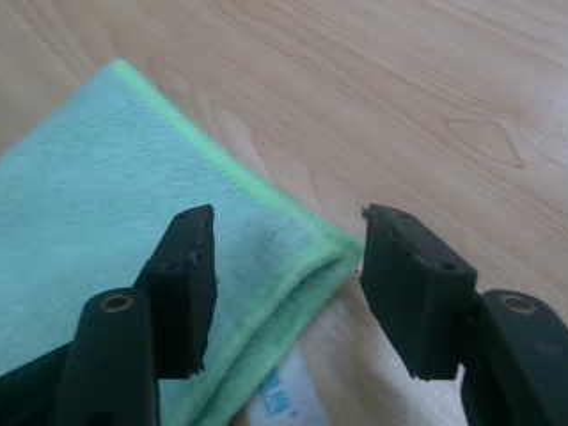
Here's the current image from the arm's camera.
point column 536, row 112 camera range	15 cm.
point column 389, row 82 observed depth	16 cm.
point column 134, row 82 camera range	15 cm.
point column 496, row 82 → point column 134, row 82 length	15 cm.
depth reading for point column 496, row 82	16 cm.
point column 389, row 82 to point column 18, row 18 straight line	18 cm.
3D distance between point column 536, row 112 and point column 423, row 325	12 cm.
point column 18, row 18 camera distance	18 cm.
